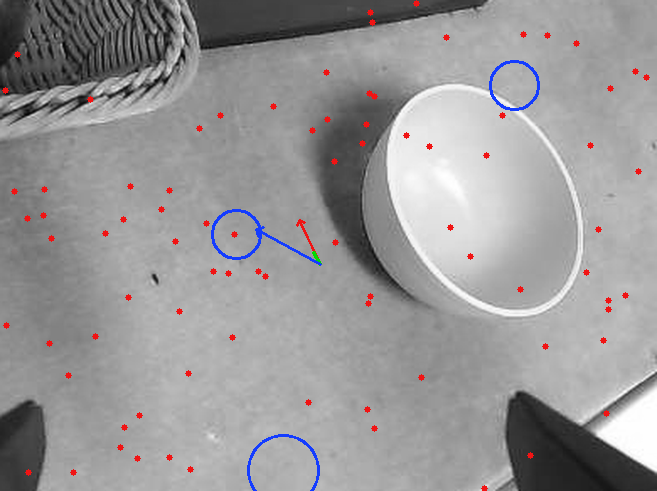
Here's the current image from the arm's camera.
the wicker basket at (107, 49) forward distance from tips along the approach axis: 230 millimetres.
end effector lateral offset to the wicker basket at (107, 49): 75 millimetres left.
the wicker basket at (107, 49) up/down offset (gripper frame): 31 millimetres up.
